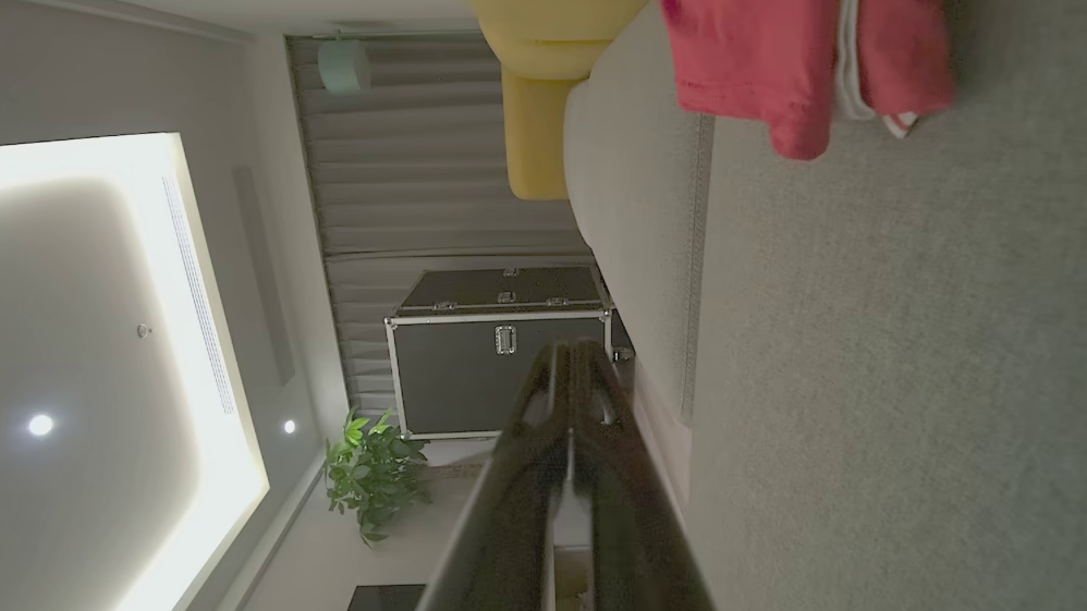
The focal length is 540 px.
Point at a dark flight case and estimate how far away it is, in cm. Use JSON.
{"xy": [499, 347], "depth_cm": 280.3}
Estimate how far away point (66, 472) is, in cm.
200.6
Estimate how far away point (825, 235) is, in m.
0.210
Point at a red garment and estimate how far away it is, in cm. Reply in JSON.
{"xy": [794, 0], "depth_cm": 15.2}
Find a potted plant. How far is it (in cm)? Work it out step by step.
Pixel: (368, 474)
Endpoints: (339, 440), (407, 508)
Size in pixels = √((407 − 339)² + (508 − 440)²) = 96 px
Actual size ≈ 62.2 cm
Distance from the camera = focal length × actual size / size in pixels = 540 × 62.2 / 96 = 349.9 cm
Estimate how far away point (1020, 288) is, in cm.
12.7
